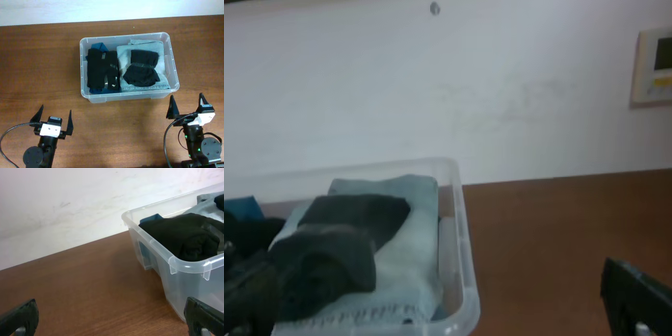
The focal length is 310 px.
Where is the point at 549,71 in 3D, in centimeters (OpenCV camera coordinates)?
(18.0, -17.3, 57.0)

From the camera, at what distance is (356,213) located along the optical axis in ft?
1.007

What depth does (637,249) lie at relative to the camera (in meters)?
0.430

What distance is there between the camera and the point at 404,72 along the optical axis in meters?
0.570

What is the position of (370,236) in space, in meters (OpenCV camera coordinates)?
(-0.071, 0.063, 0.284)

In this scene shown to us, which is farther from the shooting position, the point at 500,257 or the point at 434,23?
the point at 434,23

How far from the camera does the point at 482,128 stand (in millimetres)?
611

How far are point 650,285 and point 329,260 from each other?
19.0 centimetres

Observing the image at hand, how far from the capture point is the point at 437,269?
11.32 inches

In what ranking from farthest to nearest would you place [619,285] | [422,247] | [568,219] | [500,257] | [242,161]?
[242,161] → [568,219] → [500,257] → [422,247] → [619,285]

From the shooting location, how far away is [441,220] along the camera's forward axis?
0.348 metres

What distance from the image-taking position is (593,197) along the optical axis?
56.6 centimetres

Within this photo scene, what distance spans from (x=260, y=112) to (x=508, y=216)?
0.517 m

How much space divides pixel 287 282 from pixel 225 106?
0.548 metres

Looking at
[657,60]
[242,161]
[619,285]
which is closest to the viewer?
[619,285]

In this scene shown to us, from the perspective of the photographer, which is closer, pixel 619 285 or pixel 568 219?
pixel 619 285

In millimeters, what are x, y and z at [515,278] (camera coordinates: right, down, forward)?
(83, 138, 395)

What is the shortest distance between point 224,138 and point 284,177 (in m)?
0.317

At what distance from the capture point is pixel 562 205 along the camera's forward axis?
0.545 m

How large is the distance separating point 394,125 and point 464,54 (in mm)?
187

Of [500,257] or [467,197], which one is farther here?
[467,197]

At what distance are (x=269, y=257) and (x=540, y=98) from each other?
20.00 inches

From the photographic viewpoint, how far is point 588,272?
1.292 ft
